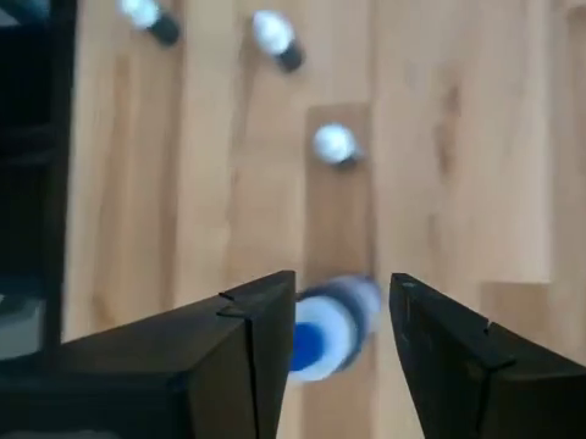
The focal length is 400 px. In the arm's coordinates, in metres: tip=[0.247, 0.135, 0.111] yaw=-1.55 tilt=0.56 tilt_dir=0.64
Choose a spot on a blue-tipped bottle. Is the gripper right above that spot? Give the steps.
Blue-tipped bottle: pixel (340, 305)
Going straight down, the gripper lands at: (403, 272)
Gap right in the picture: about -0.012 m
Gap up in the picture: about -0.009 m
Picture right, in the arm's axes = (cos(yaw), sin(yaw)) = (cos(-1.55), sin(-1.55)) = (0.021, -1.000)
Picture up, in the arm's axes = (-sin(yaw), cos(yaw)) = (1.000, 0.021)
Move = gap right * picture right + gap up * picture up = -0.012 * (0.021, -1.000) + (-0.009) * (1.000, 0.021) = (-0.009, 0.012) m
Target = tip + move = (0.247, 0.135) + (-0.009, 0.012) = (0.238, 0.147) m
Length of the move = sqrt((-0.009)^2 + 0.012^2) = 0.015 m
Lined up (within 0.02 m)? 0.015 < 0.02, so yes
